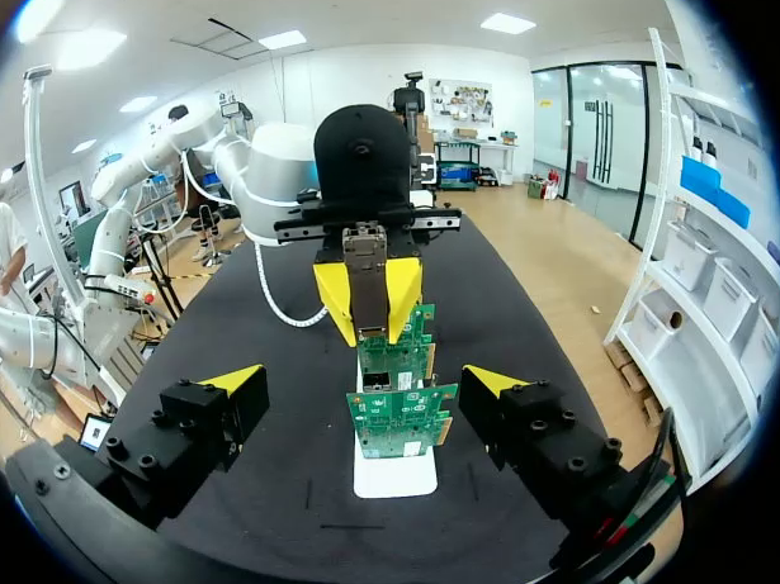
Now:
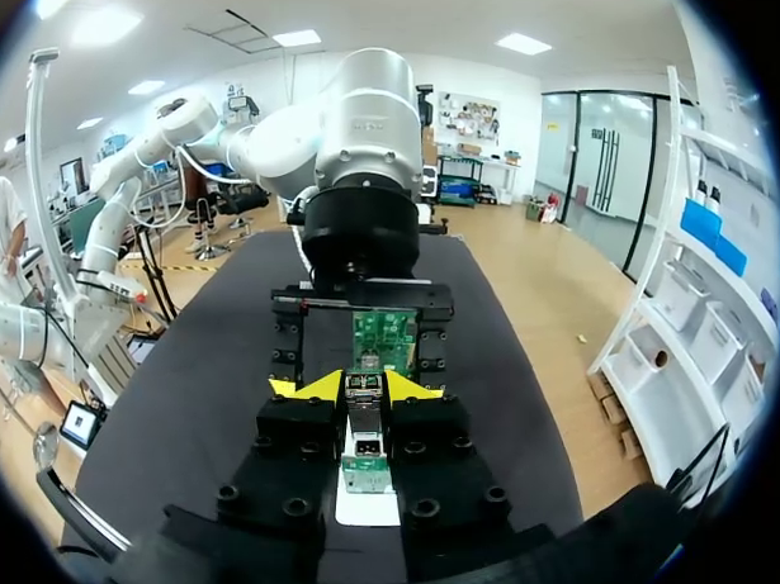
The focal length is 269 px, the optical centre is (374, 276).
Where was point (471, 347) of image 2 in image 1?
[482, 308]
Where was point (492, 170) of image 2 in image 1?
[490, 152]
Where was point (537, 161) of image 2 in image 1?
[533, 139]
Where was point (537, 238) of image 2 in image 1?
[541, 216]
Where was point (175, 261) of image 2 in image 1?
[183, 270]
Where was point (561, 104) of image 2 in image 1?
[551, 80]
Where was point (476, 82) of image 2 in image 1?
[465, 67]
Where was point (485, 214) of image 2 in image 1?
[487, 196]
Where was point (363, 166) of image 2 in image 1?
hidden
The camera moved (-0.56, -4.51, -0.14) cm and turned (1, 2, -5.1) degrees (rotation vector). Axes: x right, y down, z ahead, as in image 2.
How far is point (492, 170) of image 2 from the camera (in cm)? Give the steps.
In image 1: (490, 152)
Lens distortion: too large to triangulate
Estimated depth ≈ 382.1 cm
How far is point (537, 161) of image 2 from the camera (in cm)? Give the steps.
In image 1: (533, 139)
Lens distortion: too large to triangulate
Estimated depth ≈ 374.1 cm
